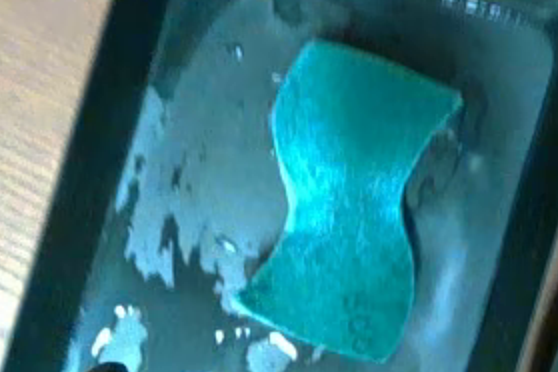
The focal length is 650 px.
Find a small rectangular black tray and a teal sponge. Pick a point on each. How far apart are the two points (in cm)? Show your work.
Small rectangular black tray: pixel (113, 71), depth ~ 25.8 cm
Teal sponge: pixel (347, 197), depth ~ 25.5 cm
Gap across the image ~ 10.6 cm
Depth gap = 25.8 - 25.5 = 0.3 cm
Straight-line distance = sqrt(gap across the image**2 + depth gap**2) = sqrt(10.6**2 + 0.3**2) = 10.6 cm
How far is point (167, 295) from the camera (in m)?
0.281
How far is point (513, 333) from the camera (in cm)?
27.3
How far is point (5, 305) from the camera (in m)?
0.279
